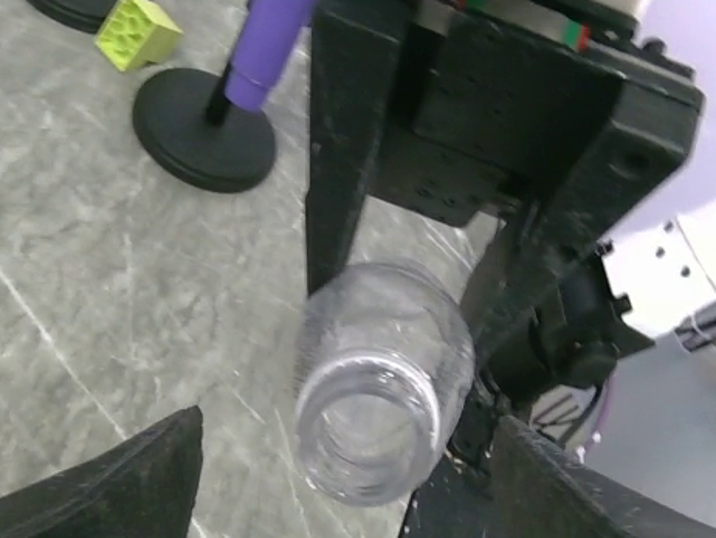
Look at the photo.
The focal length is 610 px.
[request] Should the end effector go left or right so it's aligned with the green block? Use a full sentence.
[reply] The side of the gripper that the green block is on is the left.
[request] Along the approach direction, how far must the gripper still advance to reach the green block? Use inches. Use a full sentence.
[reply] The remaining forward travel before the fingers are even with the green block is 16 inches.
